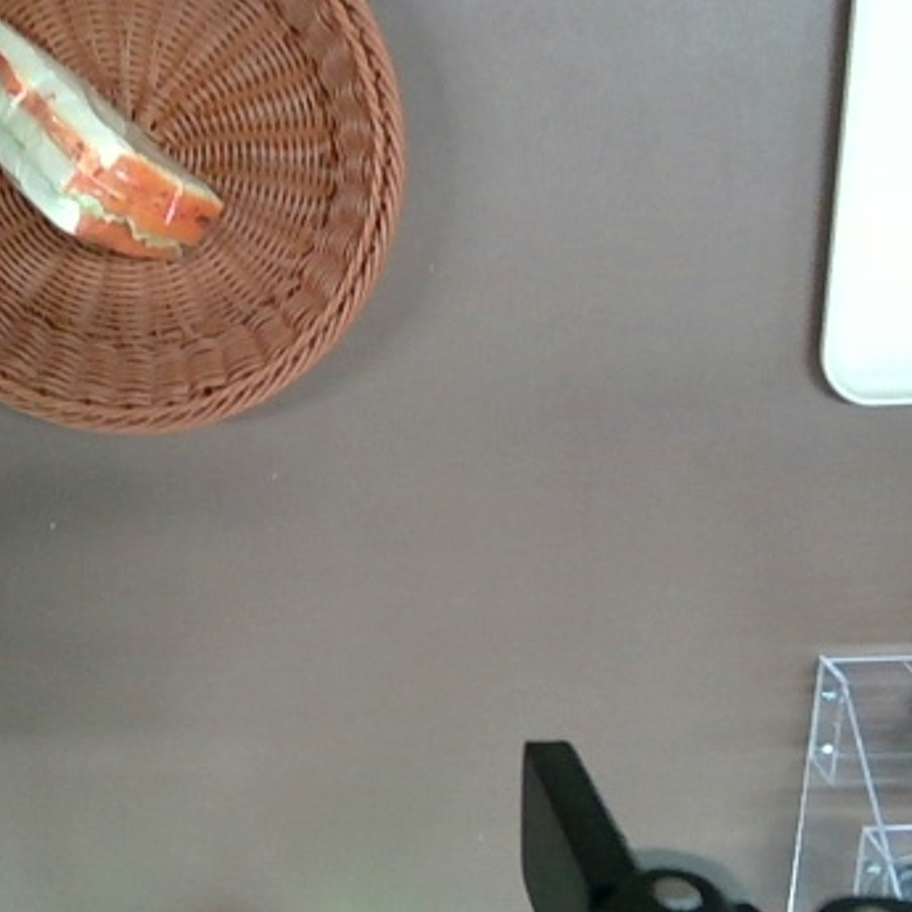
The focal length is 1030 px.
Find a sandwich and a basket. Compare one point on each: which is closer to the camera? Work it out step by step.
Sandwich: pixel (85, 146), depth ≈ 50.8 cm
Basket: pixel (292, 281), depth ≈ 57.1 cm
Comparison: 50.8 < 57.1
Answer: sandwich
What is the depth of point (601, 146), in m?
0.58
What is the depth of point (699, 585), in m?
0.64
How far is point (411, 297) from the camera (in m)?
0.59
